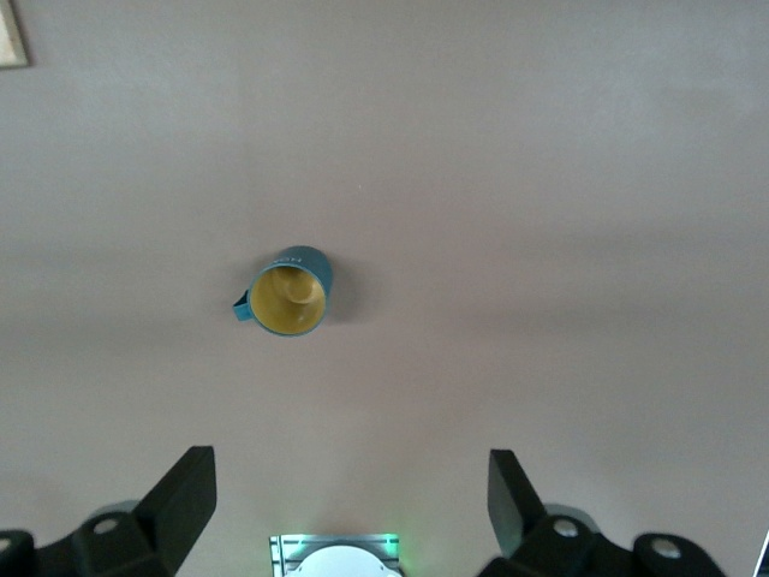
Prompt: What distance is the cup from the robot's fingertips?
[A] 1081mm
[B] 674mm
[C] 420mm
[D] 262mm
Response: C

